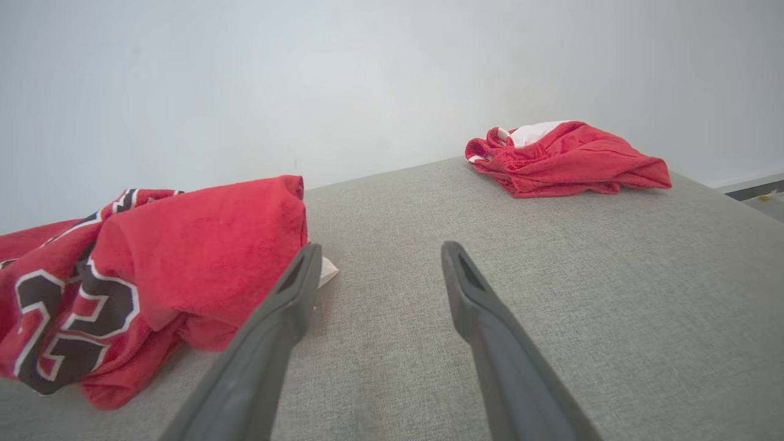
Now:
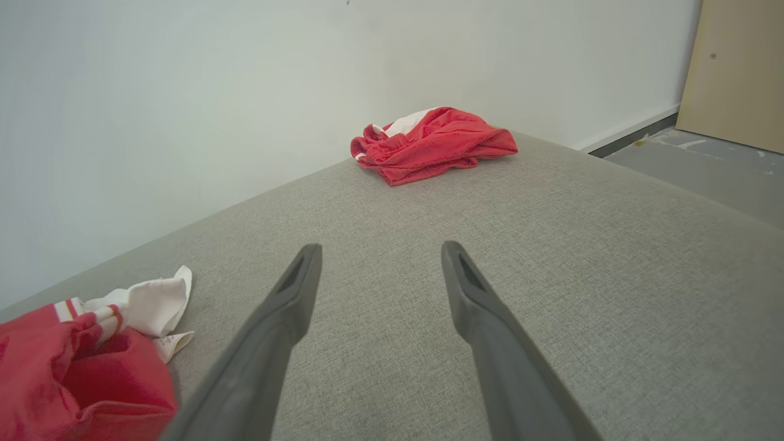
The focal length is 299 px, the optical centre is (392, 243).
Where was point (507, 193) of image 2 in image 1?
[662, 233]
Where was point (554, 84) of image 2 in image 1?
[682, 116]
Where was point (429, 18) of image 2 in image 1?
[564, 24]
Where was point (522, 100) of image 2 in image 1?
[642, 128]
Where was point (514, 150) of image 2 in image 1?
[667, 185]
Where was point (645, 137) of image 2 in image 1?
[772, 193]
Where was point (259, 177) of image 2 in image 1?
[353, 161]
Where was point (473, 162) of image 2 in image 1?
[615, 188]
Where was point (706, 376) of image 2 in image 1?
out of view
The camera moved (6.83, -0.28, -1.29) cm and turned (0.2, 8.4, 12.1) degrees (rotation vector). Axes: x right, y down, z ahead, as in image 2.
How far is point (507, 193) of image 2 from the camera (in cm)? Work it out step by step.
Match in image 1: (662, 233)
Lens distortion: too large to triangulate
Estimated depth: about 27.2 cm
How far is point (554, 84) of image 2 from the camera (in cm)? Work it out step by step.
Match in image 1: (682, 116)
Lens distortion: too large to triangulate
Estimated depth: about 69.6 cm
